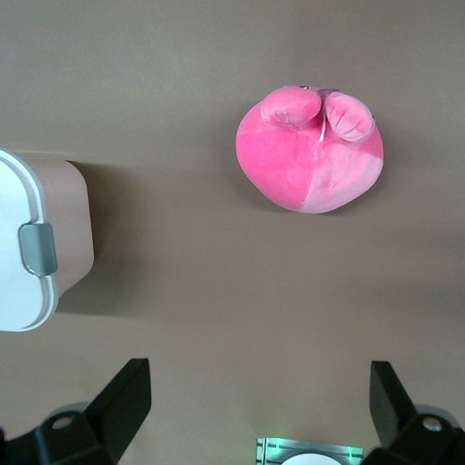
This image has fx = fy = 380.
If each half of the frame held a separate inventory, which half's inventory, left or right, would contain the white plastic lid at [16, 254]? Left.
Counting sideways only, which of the bright pink plush toy or the white plastic lid sits farther from the left side of the frame? The bright pink plush toy.
If fog creeps into the image from the top edge, which of the white plastic lid or the bright pink plush toy is swallowed first? The bright pink plush toy.
